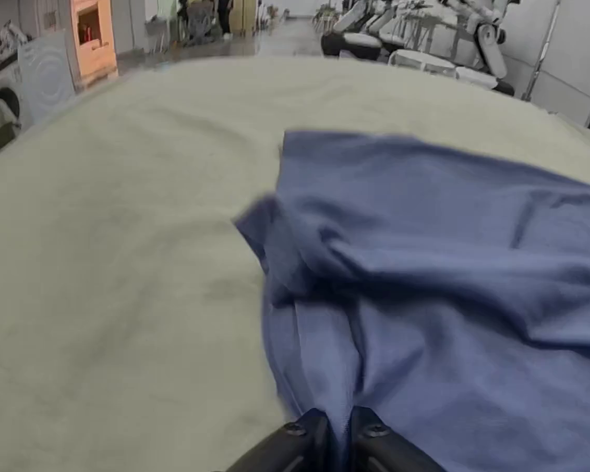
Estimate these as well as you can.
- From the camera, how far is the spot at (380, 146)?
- 26.1 cm
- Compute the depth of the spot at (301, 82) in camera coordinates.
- 49.2 cm
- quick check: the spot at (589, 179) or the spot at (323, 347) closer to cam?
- the spot at (323, 347)
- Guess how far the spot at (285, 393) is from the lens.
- 11.5 cm
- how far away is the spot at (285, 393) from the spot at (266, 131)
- 26.6 cm
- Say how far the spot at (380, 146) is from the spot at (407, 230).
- 9.7 cm
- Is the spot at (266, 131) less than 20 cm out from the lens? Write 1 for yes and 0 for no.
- 0
